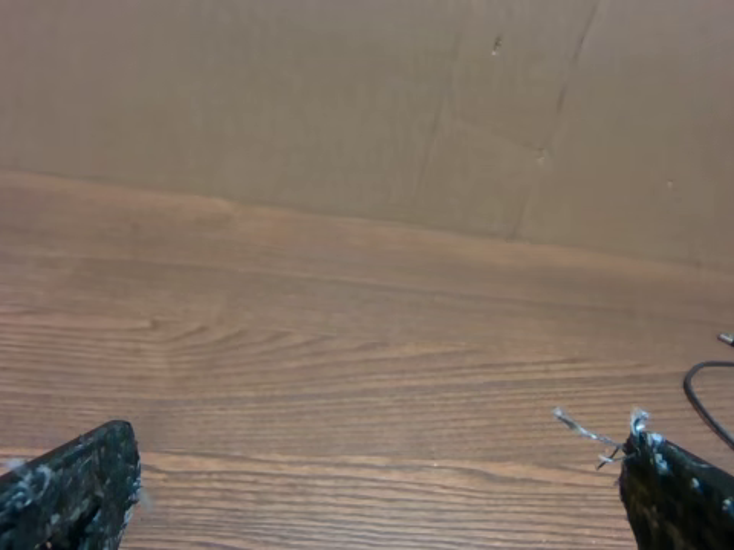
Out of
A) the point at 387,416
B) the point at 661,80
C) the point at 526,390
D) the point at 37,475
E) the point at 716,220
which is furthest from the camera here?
the point at 716,220

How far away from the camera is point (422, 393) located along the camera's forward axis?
1.208 ft

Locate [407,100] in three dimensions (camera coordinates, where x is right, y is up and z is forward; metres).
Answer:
(0.047, 0.202, 0.571)

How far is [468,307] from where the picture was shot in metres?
0.486

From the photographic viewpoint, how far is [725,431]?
0.387 meters

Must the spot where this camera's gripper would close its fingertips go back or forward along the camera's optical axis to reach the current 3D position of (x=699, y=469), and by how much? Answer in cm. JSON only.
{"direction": "back", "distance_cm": 2.2}

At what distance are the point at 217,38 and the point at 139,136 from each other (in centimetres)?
14.0

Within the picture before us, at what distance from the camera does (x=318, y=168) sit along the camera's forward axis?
0.600 meters

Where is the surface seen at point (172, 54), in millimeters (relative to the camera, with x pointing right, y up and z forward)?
(-204, 232, 527)

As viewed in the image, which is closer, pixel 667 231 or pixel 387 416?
pixel 387 416

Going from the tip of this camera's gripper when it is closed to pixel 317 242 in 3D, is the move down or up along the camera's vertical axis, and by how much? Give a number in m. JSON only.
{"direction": "up", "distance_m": 0.070}

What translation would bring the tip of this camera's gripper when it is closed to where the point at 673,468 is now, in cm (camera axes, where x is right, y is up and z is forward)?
(4.7, 0.2, -1.7)

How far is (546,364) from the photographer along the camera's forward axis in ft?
1.403

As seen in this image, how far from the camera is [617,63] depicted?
57.2 centimetres

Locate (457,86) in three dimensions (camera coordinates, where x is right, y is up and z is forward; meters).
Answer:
(0.105, 0.218, 0.569)

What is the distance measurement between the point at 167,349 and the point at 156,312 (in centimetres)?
4.7

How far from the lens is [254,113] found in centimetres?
56.4

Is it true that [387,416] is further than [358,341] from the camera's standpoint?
No

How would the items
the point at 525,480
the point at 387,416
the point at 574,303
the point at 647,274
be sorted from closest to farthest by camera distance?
1. the point at 525,480
2. the point at 387,416
3. the point at 574,303
4. the point at 647,274

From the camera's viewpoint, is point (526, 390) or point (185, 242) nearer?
point (526, 390)

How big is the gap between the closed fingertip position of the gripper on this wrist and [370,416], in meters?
0.252

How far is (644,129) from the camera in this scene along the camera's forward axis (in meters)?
0.614

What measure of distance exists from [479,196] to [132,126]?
1.370 feet

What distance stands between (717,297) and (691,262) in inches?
4.29

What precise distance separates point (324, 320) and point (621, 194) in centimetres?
46.8

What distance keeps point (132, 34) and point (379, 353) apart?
0.414 m

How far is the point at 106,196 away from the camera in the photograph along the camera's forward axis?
0.553 metres
